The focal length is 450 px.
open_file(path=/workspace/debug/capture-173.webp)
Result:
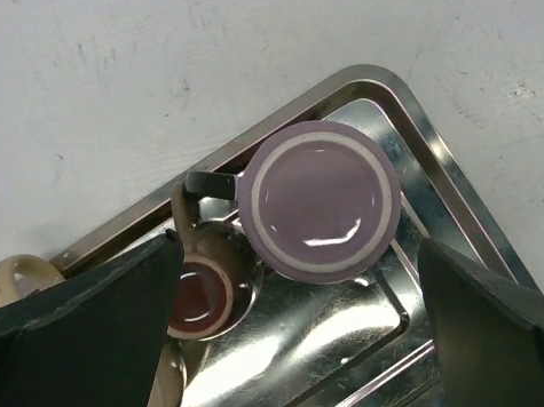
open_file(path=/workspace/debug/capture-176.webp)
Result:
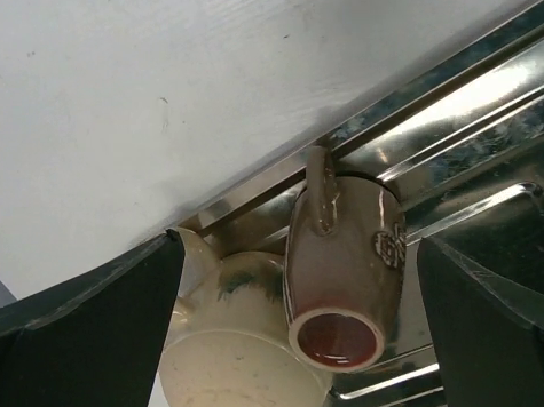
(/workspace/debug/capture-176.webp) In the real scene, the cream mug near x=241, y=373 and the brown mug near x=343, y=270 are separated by 7.5 cm, point to point.
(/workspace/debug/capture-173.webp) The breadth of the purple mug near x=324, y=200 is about 8.1 cm.
